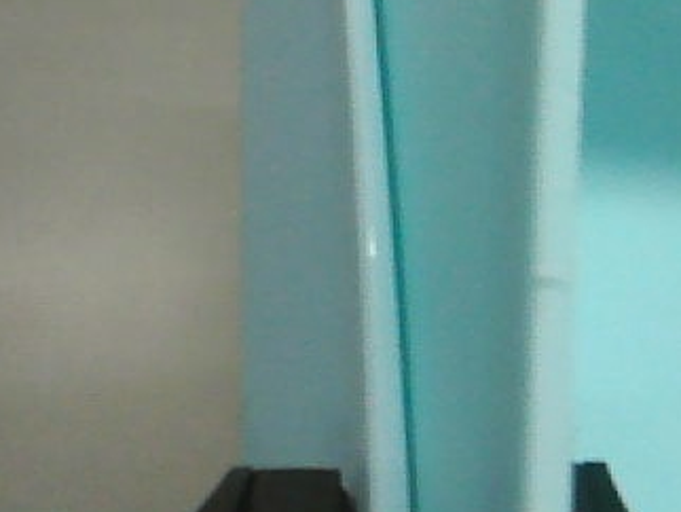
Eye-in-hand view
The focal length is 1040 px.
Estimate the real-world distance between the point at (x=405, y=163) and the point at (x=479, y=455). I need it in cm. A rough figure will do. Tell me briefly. Between the point at (x=405, y=163) and the point at (x=479, y=455), the distance is 4 centimetres.
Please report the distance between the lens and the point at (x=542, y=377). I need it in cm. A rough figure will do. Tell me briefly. The estimated depth of the point at (x=542, y=377) from the camera is 8 centimetres.
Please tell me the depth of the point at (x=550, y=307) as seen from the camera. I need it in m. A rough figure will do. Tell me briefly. The z-distance from the camera to the point at (x=550, y=307) is 0.08 metres.
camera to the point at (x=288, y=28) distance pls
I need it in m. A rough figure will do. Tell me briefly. The camera is separated from the point at (x=288, y=28) by 0.18 metres.
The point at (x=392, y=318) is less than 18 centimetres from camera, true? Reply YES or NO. YES.
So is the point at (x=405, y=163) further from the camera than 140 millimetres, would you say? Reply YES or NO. NO.
